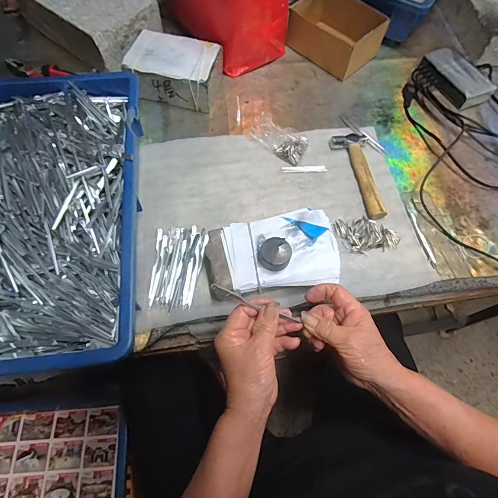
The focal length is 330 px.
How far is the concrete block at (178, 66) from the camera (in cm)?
58.2
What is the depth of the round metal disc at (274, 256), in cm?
41.9
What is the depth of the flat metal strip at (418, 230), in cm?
50.2
